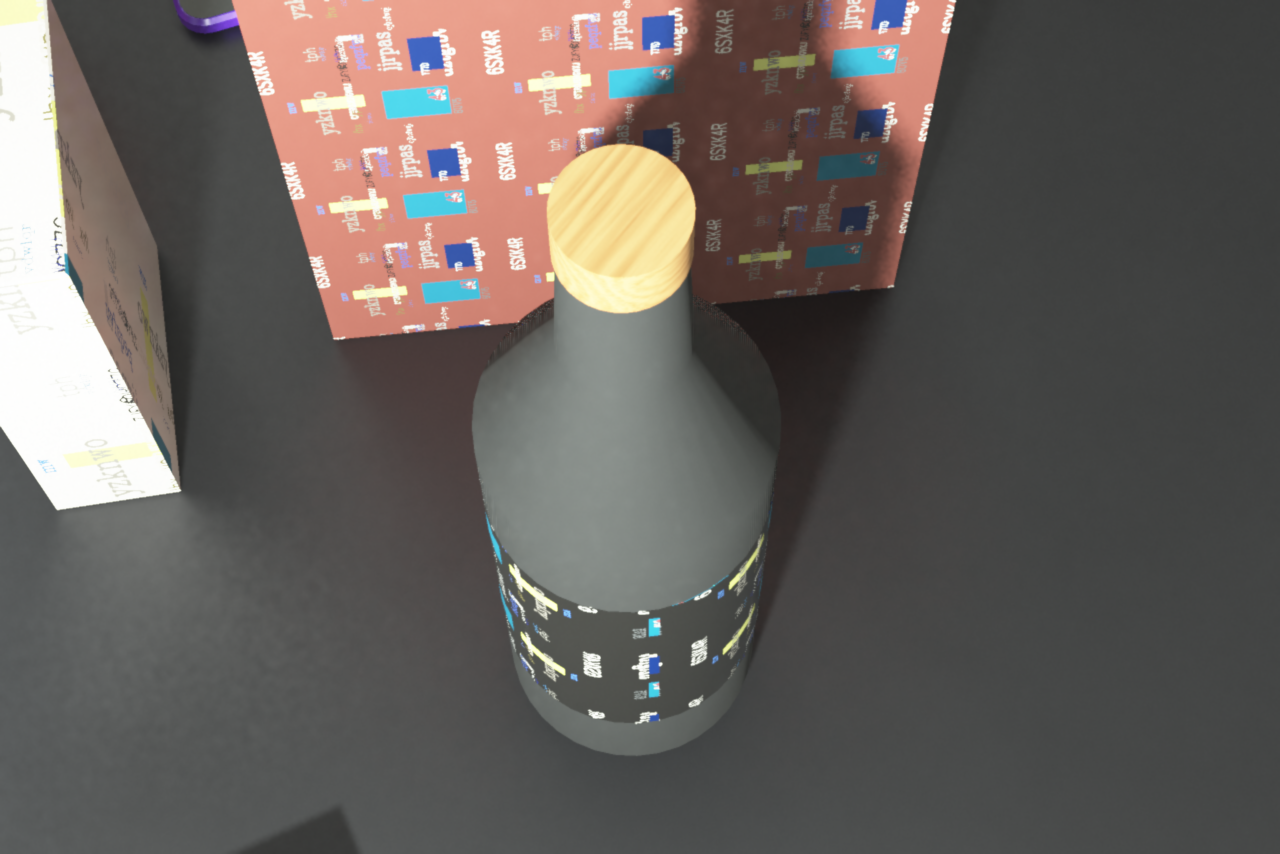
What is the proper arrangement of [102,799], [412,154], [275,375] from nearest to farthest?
[412,154] < [102,799] < [275,375]

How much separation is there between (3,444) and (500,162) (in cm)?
20.7

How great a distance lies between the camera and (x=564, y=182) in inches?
19.62

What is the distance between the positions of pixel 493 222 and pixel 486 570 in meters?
0.115

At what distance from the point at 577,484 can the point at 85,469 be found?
249 millimetres

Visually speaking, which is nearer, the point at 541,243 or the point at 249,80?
the point at 541,243

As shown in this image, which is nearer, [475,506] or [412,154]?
[412,154]

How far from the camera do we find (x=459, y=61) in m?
0.655

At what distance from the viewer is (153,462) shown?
76.8cm

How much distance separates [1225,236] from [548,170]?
0.249 meters

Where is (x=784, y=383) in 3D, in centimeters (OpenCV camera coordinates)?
(4.7, -1.4, 80.8)

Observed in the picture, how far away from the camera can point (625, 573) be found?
1.947 feet

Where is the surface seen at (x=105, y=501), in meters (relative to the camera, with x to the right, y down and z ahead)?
(-0.172, 0.024, 0.792)

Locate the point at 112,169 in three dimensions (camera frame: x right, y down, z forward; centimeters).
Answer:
(-16.1, -7.9, 75.0)

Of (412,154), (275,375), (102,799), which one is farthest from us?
(275,375)

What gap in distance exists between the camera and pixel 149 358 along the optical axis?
768 mm

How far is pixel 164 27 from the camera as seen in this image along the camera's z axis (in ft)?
2.816

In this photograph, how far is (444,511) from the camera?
2.598 feet

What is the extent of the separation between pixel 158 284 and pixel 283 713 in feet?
0.501

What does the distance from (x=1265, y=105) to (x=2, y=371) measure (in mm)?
434

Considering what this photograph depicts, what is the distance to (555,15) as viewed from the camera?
63.8cm

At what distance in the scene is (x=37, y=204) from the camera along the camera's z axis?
2.129ft

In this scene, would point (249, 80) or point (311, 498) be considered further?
point (249, 80)
